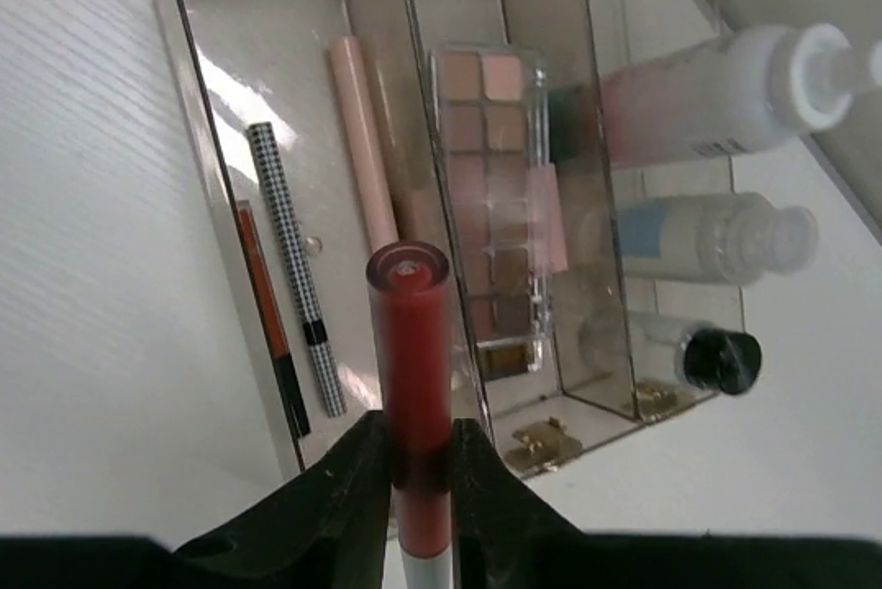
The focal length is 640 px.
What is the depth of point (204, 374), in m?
0.270
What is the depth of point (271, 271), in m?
0.273
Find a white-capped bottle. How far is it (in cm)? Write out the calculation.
Location: (713, 238)
Edges: (717, 194), (717, 283)
Apparent size = 283 − 194 = 89 px
Physical size ≈ 3.8 cm
Distance = focal length × physical size ÷ apparent size = 640 × 3.8 ÷ 89 = 27.3 cm
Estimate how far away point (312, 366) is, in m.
0.289
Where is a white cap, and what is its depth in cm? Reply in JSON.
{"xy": [425, 573], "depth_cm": 16.1}
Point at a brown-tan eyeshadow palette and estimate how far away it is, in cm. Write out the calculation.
Location: (491, 97)
Edges: (485, 46), (515, 373)
Apparent size = √((515 − 485)² + (373 − 46)²) = 328 px
Physical size ≈ 14.7 cm
Distance = focal length × physical size ÷ apparent size = 640 × 14.7 ÷ 328 = 28.7 cm
